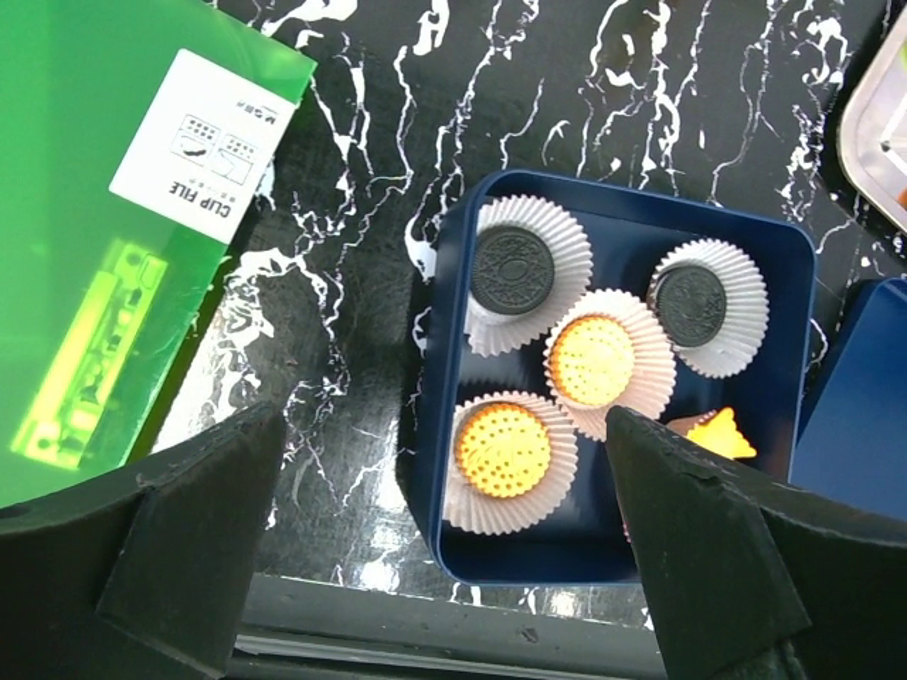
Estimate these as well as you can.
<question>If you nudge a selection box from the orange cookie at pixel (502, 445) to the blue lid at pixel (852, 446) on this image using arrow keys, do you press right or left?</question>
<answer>Right</answer>
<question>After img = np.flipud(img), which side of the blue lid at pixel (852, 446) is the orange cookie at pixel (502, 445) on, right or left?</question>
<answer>Left</answer>
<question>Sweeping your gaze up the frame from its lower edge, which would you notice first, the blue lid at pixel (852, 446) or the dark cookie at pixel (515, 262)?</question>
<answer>The blue lid</answer>
